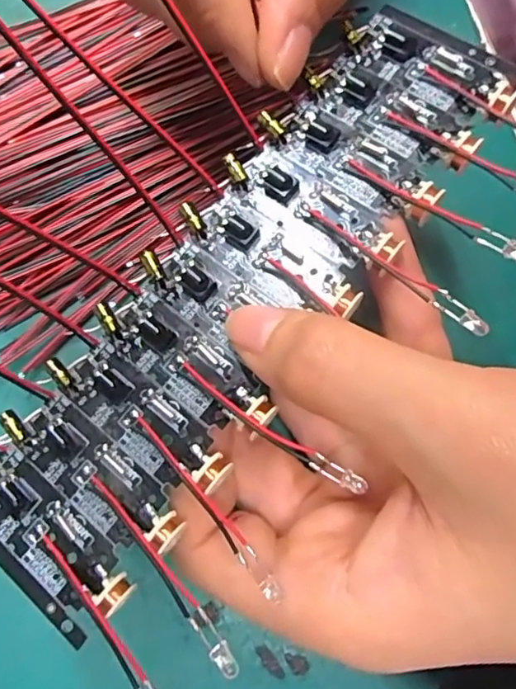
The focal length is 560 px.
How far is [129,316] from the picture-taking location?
13.1cm

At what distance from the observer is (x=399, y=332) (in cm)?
13.5

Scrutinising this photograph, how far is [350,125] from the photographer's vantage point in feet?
0.454

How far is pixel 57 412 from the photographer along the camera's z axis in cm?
12.7

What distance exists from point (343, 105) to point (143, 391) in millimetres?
87

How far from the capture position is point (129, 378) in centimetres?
12.7

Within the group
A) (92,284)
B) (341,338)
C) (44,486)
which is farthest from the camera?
(92,284)

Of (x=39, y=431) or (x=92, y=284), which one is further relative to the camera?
(x=92, y=284)

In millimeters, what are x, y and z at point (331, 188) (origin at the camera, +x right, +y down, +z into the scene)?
(18, -38, 135)

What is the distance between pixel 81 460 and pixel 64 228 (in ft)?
0.292

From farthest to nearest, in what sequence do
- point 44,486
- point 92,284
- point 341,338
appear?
1. point 92,284
2. point 44,486
3. point 341,338

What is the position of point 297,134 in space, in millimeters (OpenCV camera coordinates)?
(10, -53, 139)

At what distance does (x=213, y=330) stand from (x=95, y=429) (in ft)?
0.115

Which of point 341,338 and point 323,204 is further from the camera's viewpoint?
point 323,204

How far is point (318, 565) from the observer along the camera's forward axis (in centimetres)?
11.0

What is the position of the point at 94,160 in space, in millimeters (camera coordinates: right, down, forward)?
(-55, -62, 182)

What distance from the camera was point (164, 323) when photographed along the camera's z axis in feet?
0.427

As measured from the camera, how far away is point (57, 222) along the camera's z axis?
179 mm

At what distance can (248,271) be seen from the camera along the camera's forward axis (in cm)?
13.1

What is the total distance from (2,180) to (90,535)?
0.121m

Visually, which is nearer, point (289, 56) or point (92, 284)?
point (289, 56)

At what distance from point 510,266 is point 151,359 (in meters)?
0.131

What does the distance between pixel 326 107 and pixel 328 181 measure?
2.1cm
